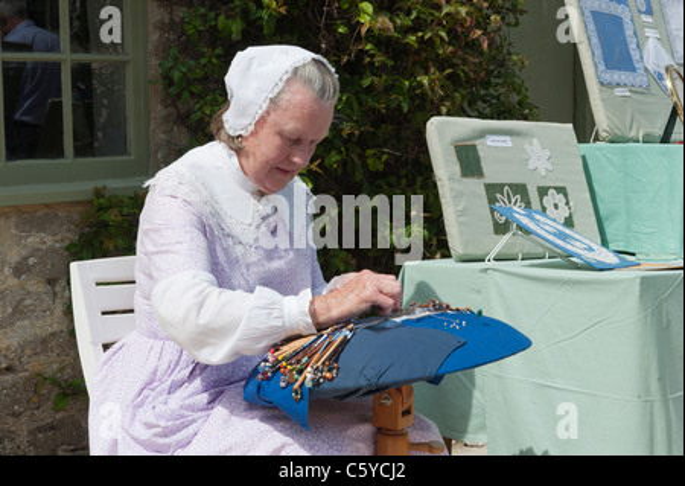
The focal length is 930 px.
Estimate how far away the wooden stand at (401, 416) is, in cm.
190.8
